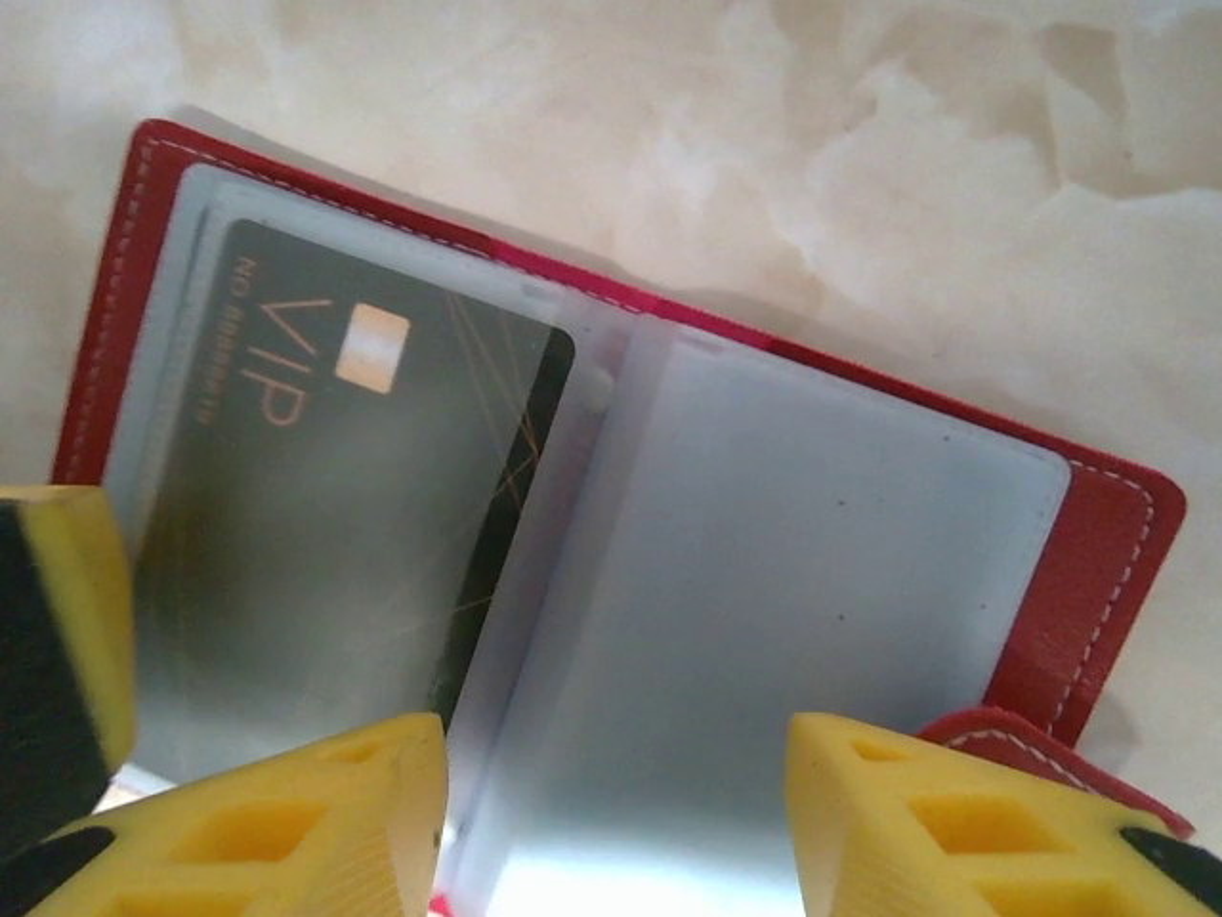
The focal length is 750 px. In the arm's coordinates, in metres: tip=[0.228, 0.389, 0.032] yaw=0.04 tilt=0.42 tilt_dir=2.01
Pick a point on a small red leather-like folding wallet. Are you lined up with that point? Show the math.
Small red leather-like folding wallet: pixel (422, 463)
Going straight down, the gripper lands at: (623, 731)
Gap right in the image ≈ -0.030 m
Gap up in the image ≈ 0.035 m
Image right, in the arm's axes = (cos(yaw), sin(yaw)) = (cos(0.04), sin(0.04)) = (0.999, 0.040)
Image up, in the arm's axes = (-sin(yaw), cos(yaw)) = (-0.040, 0.999)
Move = gap right × image right + gap up × image up = -0.030 × (0.999, 0.040) + 0.035 × (-0.040, 0.999) = (-0.031, 0.034) m
New position = tip + move = (0.228, 0.389) + (-0.031, 0.034) = (0.197, 0.423) m
Distance to move = √((-0.031)² + 0.034²) = 0.046 m
Lined up (within 0.02 m)? 0.046 ≥ 0.02, so no
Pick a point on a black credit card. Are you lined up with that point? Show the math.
Black credit card: pixel (367, 411)
Going straight down, the gripper lands at: (623, 731)
Gap right in the image ≈ -0.037 m
Gap up in the image ≈ 0.043 m
Image right, in the arm's axes = (cos(yaw), sin(yaw)) = (cos(0.04), sin(0.04)) = (0.999, 0.040)
Image up, in the arm's axes = (-sin(yaw), cos(yaw)) = (-0.040, 0.999)
Move = gap right × image right + gap up × image up = -0.037 × (0.999, 0.040) + 0.043 × (-0.040, 0.999) = (-0.039, 0.041) m
New position = tip + move = (0.228, 0.389) + (-0.039, 0.041) = (0.189, 0.430) m
Distance to move = √((-0.039)² + 0.041²) = 0.057 m
Lined up (within 0.02 m)? 0.057 ≥ 0.02, so no
